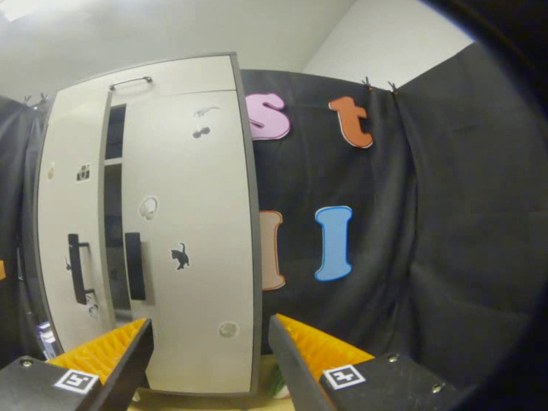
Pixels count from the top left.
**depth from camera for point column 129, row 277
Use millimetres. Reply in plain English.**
The depth of point column 129, row 277 is 361 mm.

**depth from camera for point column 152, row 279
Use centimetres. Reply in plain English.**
Along the camera's viewing axis, point column 152, row 279 is 38 cm out.

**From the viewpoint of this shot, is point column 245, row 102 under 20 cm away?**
No.

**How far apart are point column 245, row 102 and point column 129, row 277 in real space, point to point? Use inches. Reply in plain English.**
Taking depth into account, point column 245, row 102 and point column 129, row 277 are 19 in apart.

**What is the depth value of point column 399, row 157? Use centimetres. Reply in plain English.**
The distance from the camera to point column 399, row 157 is 95 cm.

